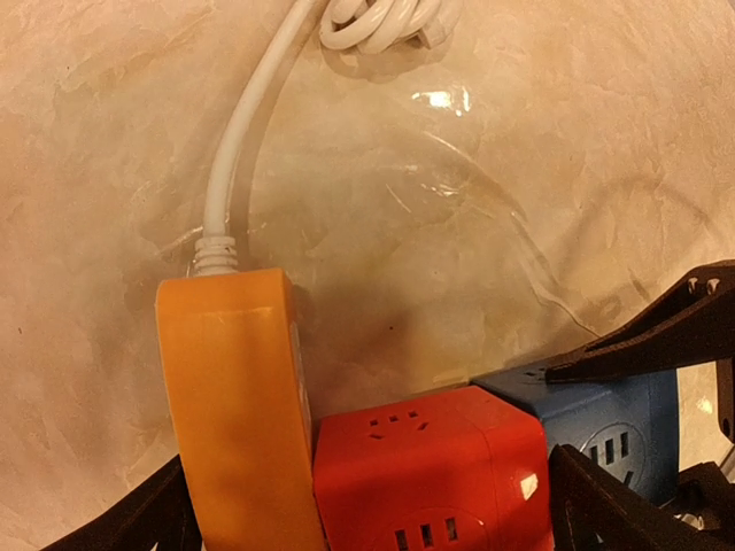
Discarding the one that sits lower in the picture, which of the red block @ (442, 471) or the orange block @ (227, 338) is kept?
the orange block

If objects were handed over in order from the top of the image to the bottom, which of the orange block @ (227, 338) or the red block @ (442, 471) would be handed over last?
the red block

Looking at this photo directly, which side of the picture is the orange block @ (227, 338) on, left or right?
left

